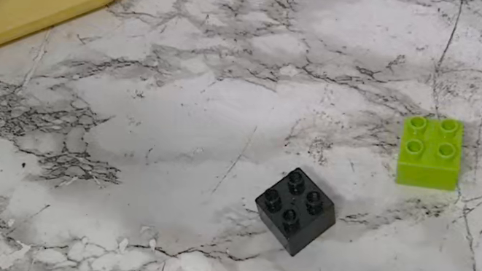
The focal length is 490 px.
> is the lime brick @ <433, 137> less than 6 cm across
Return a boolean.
True
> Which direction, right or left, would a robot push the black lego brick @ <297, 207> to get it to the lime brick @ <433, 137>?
right
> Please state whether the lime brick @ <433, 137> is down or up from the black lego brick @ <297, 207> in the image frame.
up
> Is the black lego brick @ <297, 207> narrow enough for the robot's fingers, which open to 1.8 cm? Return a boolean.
False
